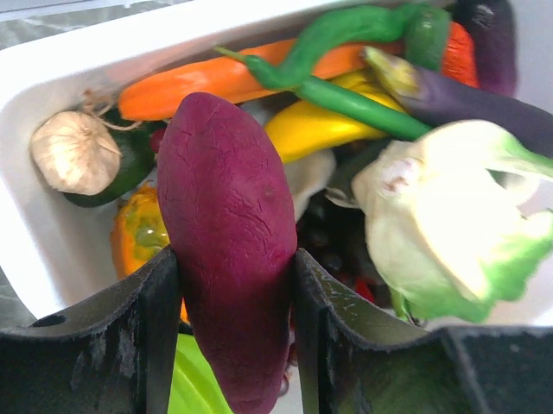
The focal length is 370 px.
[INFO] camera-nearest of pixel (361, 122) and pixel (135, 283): pixel (135, 283)
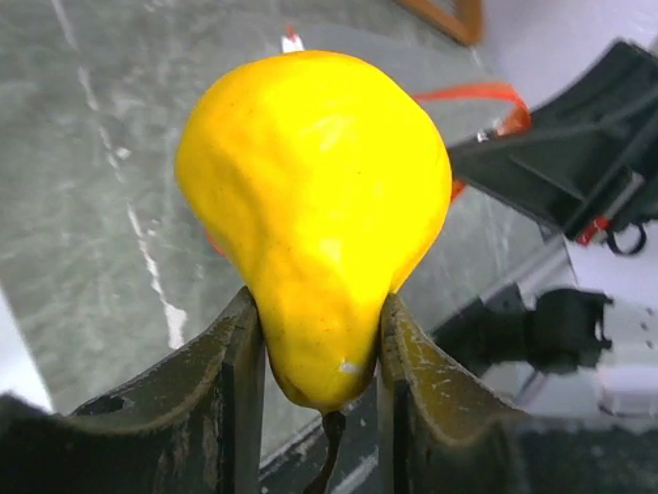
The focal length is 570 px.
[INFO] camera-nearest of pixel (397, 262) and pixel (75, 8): pixel (397, 262)
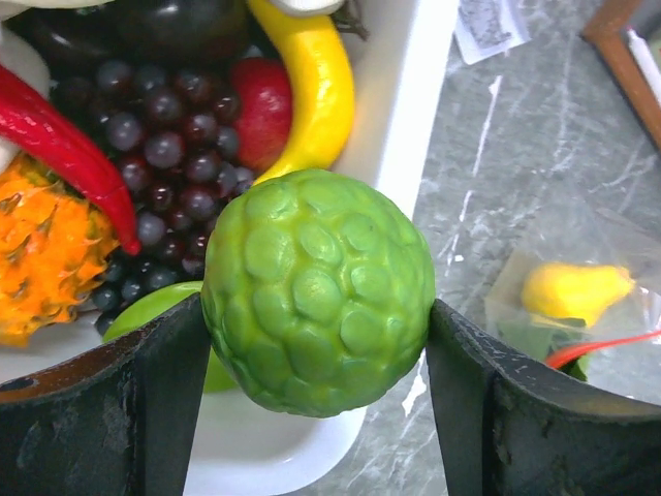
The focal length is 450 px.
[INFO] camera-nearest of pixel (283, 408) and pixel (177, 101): pixel (283, 408)
